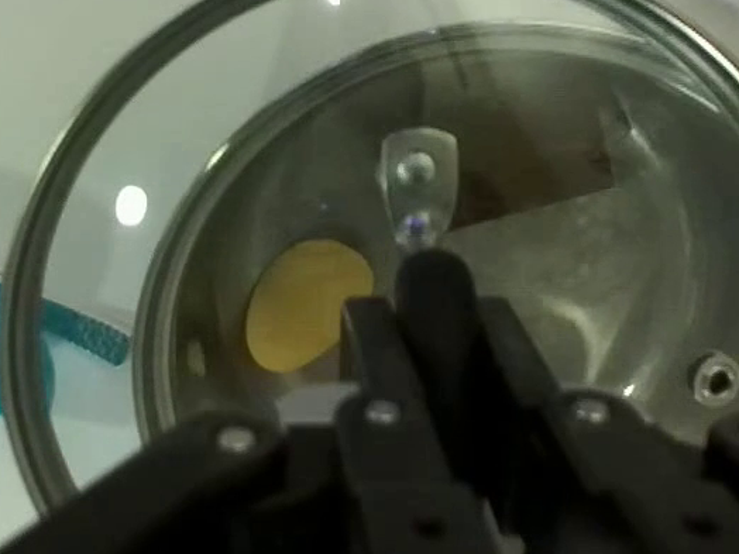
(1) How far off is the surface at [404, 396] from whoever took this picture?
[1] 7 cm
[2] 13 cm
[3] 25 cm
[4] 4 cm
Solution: 2
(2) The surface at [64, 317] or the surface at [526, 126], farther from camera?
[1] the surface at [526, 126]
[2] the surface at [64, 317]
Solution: 2
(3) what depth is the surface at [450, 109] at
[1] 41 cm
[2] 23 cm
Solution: 2
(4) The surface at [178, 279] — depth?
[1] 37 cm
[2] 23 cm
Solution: 2
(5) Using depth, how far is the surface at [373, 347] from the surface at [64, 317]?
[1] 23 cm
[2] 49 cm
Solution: 1
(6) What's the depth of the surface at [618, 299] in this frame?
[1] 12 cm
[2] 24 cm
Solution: 2
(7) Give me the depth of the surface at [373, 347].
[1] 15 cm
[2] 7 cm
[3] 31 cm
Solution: 1
